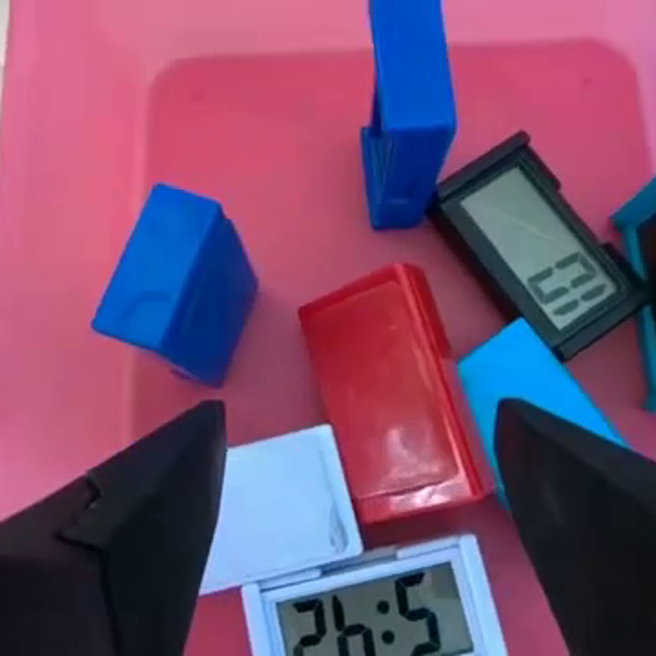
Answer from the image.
Operator: Which side of the gripper, from the camera's view, would an incorrect description put the display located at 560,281 on, left or right?
Robot: left
Operator: Swiping the display toward the gripper: right or left, from the camera's view?
Robot: left
Operator: To get the blue block located at 183,285 sliding toward the red block located at 374,330, which side of it do I hit, left or right, camera view?
Robot: left
Operator: A lid slides in horizontally and hides the red block located at 374,330 only after hiding the blue block located at 183,285. From which side of the image does it enter: left or right?
Robot: left
